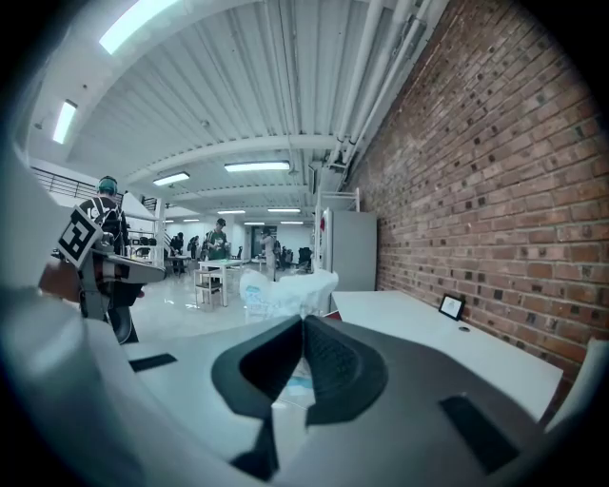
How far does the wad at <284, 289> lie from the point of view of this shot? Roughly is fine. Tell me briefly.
The camera is 0.1 m from the wad at <284, 289>.
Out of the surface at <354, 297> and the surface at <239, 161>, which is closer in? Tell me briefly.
The surface at <354, 297>, it seems.
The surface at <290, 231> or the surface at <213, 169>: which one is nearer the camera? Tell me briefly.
Going with the surface at <213, 169>.
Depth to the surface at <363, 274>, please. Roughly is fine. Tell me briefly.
Somewhere near 1.4 m.
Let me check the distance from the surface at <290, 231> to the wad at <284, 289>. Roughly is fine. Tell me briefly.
That's roughly 4.3 m.
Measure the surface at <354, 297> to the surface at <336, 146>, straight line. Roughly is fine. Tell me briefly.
Close to 1.9 m.
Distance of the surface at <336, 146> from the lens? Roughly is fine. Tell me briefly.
It's roughly 1.8 m from the lens.
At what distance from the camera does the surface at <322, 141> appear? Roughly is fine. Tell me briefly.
It's roughly 2.0 m from the lens.
